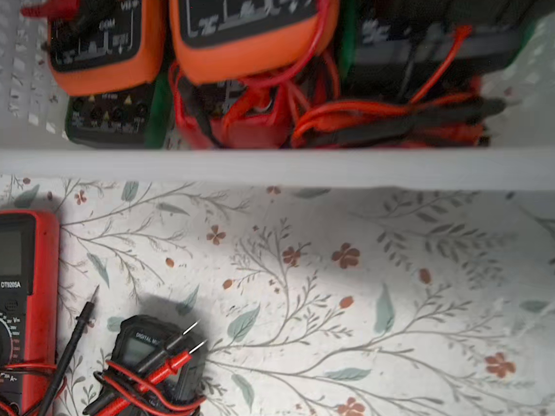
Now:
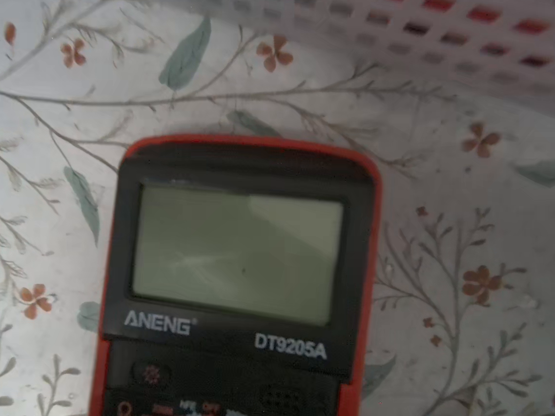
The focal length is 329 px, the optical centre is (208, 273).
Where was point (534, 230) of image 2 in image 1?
[314, 226]
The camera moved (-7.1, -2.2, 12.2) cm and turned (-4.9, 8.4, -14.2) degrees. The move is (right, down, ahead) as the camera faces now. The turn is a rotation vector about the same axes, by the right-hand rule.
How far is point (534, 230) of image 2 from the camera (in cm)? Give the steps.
Same point in image 1: (314, 226)
Lens distortion: small
Corrected for the turn = (314, 226) rotated by (4.9, -8.4, 14.2) degrees = (276, 221)
Disparity in x = 276 - 534 = -258 px
Pixels from centre = 276 - 208 = 68 px
Depth = (focal length · move right - pixels from centre · move ahead) / disparity = (329 · (-7.1) - 68 · 12.2) / (-258) = (-2335.9 - 829.6) / (-258) = -3165.5 / (-258) = 12.3 cm
